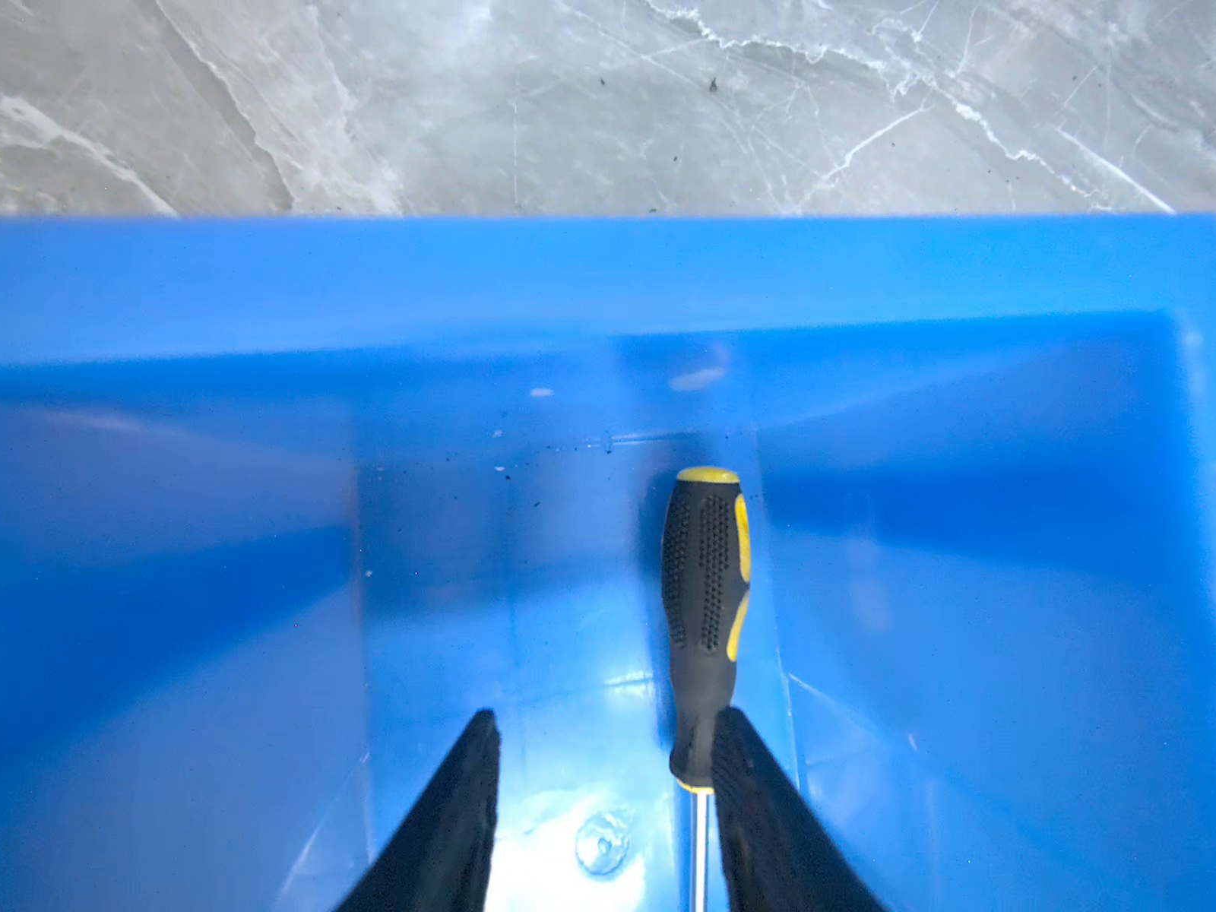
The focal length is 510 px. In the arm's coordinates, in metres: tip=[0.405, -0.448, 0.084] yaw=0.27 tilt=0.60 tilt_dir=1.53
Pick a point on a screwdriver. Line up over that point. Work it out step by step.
Screwdriver: at (706, 527)
Spot straight below the gripper: (566, 652)
Offset right in the image ≈ 0.039 m
Offset up in the image ≈ 0.035 m
Image right, in the arm's axes = (cos(yaw), sin(yaw)) = (cos(0.27), sin(0.27)) = (0.964, 0.267)
Image up, in the arm's axes = (-sin(yaw), cos(yaw)) = (-0.267, 0.964)
Move = offset right * image right + offset up * image up = 0.039 * (0.964, 0.267) + 0.035 * (-0.267, 0.964) = (0.028, 0.044) m
New position = tip + move = (0.405, -0.448) + (0.028, 0.044) = (0.433, -0.404) m
Length of the move = sqrt(0.028^2 + 0.044^2) = 0.052 m
Already lined up (within 0.02 m)? 0.052 >= 0.02, so no
